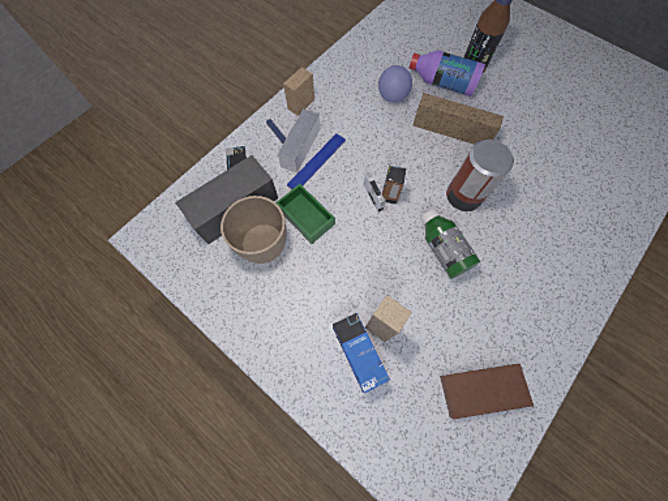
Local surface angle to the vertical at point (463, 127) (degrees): 0 degrees
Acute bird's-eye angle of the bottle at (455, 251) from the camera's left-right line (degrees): 64 degrees
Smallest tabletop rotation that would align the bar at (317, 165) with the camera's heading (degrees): 38 degrees
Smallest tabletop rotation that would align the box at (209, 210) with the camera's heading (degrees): 52 degrees
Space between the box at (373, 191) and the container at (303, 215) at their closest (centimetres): 8 cm
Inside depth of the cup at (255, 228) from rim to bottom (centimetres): 8 cm
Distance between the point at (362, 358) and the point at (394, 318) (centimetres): 9 cm
